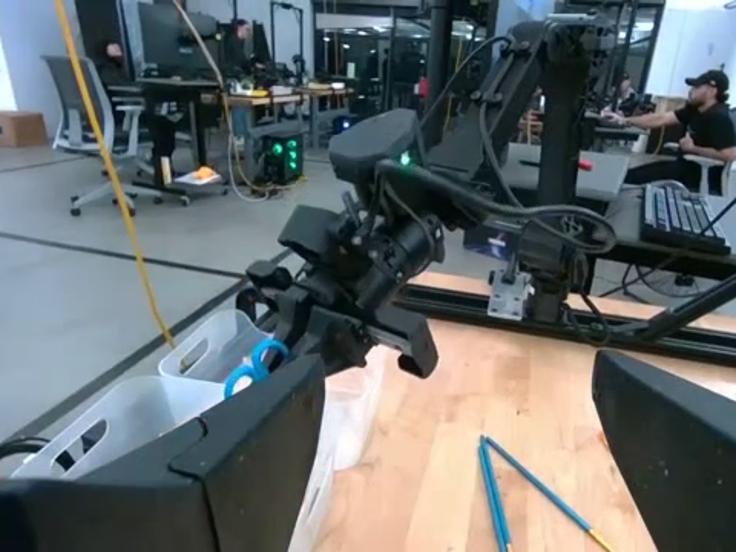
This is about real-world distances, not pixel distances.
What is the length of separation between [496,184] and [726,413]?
1.305ft

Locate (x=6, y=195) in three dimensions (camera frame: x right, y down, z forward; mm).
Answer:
(-2893, -646, 4228)

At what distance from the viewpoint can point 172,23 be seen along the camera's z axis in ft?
12.75

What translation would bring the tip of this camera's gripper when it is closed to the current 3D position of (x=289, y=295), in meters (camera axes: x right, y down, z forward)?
(-0.080, -0.005, 0.284)

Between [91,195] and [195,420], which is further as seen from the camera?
[91,195]

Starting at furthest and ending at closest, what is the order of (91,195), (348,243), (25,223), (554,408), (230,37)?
(230,37)
(91,195)
(25,223)
(554,408)
(348,243)

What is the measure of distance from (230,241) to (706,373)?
3.22m

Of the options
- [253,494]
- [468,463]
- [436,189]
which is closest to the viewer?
[253,494]

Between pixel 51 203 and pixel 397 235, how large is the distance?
4.53m

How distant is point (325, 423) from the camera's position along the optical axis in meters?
0.41

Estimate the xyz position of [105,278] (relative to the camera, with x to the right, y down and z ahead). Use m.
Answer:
(-1.453, 0.014, 2.879)

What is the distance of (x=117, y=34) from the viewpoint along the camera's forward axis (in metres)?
3.76

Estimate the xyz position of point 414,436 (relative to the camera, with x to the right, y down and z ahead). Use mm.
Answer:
(48, 162, 499)

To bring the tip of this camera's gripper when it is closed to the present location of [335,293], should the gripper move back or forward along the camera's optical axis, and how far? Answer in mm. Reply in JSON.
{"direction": "forward", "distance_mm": 271}

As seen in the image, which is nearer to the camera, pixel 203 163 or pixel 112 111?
pixel 112 111

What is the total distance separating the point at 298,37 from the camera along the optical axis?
16.510ft

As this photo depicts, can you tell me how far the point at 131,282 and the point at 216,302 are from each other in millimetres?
559

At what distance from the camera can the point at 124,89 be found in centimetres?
376.6

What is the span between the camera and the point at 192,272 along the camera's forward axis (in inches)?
117.16

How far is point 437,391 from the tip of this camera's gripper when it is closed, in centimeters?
47.9

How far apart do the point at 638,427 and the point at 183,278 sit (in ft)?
9.92

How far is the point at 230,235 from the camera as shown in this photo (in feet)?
11.83

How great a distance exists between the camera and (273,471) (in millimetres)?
79

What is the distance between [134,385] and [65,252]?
127.67 inches

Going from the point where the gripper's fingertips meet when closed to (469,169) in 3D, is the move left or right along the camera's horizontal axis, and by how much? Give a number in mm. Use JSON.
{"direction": "right", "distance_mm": 71}

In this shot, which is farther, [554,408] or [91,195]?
[91,195]

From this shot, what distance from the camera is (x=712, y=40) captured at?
15.108ft
